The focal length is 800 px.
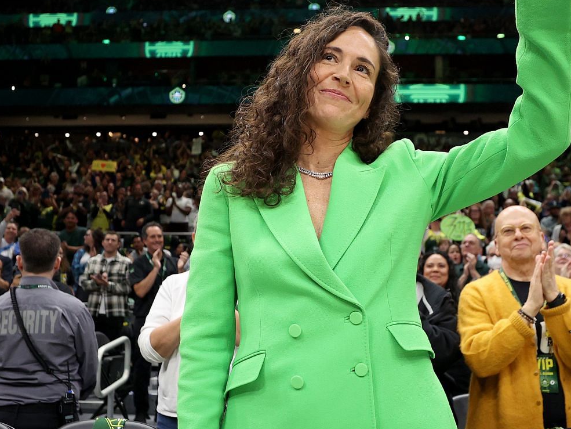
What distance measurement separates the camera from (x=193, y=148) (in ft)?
70.2

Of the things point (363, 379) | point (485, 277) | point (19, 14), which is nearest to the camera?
point (363, 379)

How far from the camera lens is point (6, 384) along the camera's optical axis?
11.9 feet

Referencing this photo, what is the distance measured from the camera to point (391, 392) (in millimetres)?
1275

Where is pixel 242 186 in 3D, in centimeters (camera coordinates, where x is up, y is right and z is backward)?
(5, -7, -139)

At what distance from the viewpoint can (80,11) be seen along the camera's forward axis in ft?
86.6

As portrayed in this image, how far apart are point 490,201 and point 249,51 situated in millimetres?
14247

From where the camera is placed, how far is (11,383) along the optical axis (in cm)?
363

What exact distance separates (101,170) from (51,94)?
792 cm

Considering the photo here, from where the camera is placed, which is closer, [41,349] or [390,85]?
[390,85]

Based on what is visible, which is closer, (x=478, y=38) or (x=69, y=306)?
(x=69, y=306)

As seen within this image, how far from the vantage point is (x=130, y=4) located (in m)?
26.6

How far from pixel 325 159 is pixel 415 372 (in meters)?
0.43

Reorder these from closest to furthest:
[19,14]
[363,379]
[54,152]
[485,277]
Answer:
[363,379] < [485,277] < [54,152] < [19,14]

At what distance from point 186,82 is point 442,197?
23546 millimetres

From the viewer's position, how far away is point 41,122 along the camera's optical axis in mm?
25850

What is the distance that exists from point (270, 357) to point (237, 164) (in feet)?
1.16

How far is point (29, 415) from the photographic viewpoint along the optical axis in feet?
11.8

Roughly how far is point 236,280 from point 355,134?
0.36 metres

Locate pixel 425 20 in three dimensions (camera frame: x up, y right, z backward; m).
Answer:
(5.76, 4.17, -24.14)

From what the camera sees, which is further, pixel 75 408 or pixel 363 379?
pixel 75 408

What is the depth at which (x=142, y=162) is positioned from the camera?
21.0 m

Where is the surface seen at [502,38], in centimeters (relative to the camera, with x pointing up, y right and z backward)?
(515, 638, -2365)
